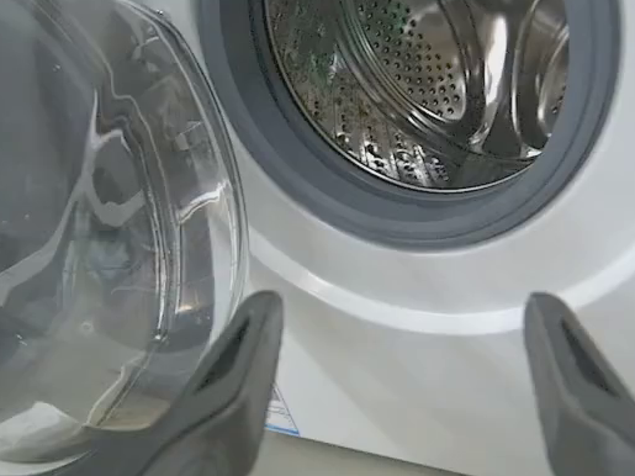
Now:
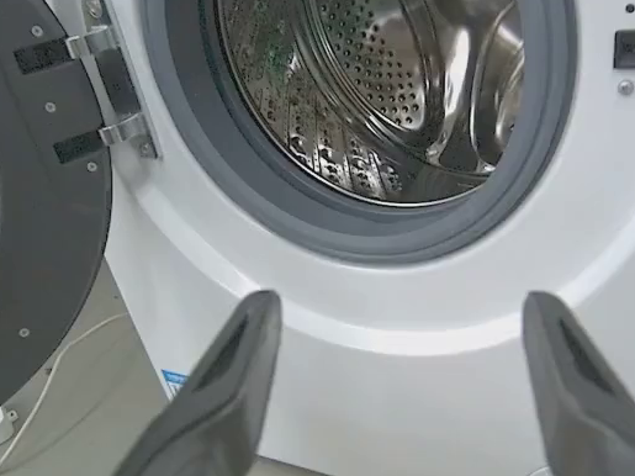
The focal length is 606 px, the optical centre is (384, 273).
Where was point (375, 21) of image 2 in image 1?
[412, 17]
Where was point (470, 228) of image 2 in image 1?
[522, 207]
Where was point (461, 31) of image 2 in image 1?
[498, 19]
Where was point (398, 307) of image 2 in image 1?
[455, 289]
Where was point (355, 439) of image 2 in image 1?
[419, 421]
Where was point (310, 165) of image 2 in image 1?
[358, 159]
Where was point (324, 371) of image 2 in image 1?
[386, 354]
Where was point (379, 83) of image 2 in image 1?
[419, 77]
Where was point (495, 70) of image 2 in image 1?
[534, 54]
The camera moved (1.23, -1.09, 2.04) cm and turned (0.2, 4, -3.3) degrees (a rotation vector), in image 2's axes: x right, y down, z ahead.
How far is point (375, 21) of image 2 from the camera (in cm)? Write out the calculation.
Same point in image 1: (412, 17)
Lens distortion: small
With the camera's turn undone = (412, 17) rotated by (-0.2, -4, 3.3) degrees = (384, 21)
Parallax in x = 384 - 375 = 9 px, too small to triangulate
Depth by eye ≈ 76.6 cm
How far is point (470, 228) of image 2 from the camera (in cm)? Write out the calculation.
Same point in image 1: (522, 207)
Lens distortion: small
With the camera's turn undone = (522, 207) rotated by (-0.2, -4, 3.3) degrees = (482, 217)
Parallax in x = 482 - 470 = 12 px
Pixels from centre = 482 - 384 = 98 px
Depth = (focal length * move right - pixels from centre * move ahead) / parallax = (606 * 1.23 - 98 * 2.04) / 12 = (745.38 - 199.92) / 12 = 545.46 / 12 = 45.5 cm
